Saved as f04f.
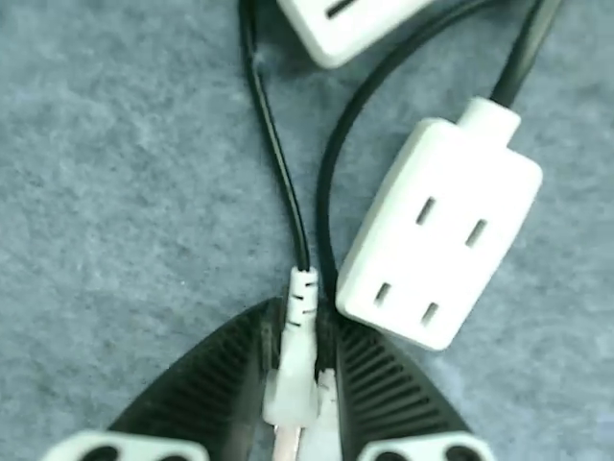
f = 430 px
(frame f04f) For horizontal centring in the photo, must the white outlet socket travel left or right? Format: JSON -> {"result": "left"}
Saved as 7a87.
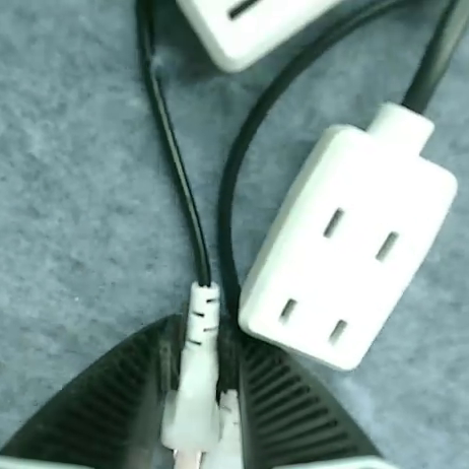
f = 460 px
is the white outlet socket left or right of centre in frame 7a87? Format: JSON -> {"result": "right"}
